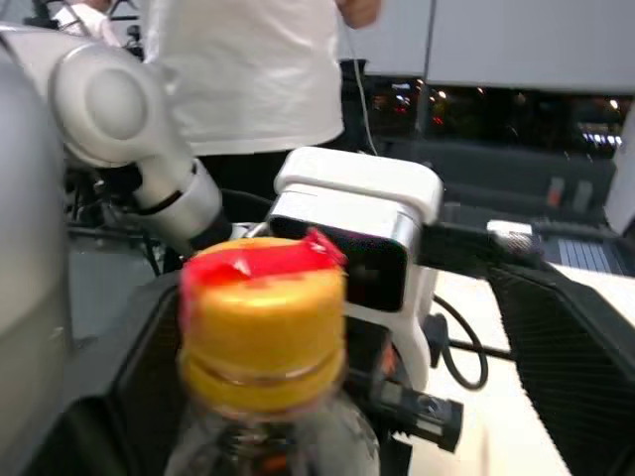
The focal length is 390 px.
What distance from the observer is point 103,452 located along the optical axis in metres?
0.06

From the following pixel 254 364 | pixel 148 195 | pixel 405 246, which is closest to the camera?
pixel 254 364

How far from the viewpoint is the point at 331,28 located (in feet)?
2.52

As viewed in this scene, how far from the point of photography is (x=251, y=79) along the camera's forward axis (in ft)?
2.35

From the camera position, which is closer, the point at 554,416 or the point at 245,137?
the point at 554,416

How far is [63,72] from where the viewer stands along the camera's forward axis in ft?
0.80

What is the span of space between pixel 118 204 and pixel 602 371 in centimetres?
32.0

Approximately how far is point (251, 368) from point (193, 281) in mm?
19

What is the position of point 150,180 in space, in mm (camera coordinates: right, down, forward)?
(-116, -45, 298)

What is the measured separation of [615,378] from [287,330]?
5.3 cm

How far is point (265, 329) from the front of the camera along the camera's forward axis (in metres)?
0.07

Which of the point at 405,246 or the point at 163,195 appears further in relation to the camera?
the point at 163,195

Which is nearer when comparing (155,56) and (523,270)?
(523,270)

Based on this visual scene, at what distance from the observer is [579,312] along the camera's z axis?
0.228 ft

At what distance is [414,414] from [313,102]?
71.7cm

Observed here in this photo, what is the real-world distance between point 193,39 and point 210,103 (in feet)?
0.36

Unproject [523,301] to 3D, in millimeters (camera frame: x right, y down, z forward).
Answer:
(47, 13, 85)

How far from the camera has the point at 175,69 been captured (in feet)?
2.34

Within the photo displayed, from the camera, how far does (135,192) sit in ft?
0.99

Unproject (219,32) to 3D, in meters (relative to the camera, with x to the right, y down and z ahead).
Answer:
(-0.147, -0.362, 0.681)

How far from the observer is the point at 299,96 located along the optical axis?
0.75m

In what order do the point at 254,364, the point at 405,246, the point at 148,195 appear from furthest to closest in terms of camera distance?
the point at 148,195
the point at 405,246
the point at 254,364
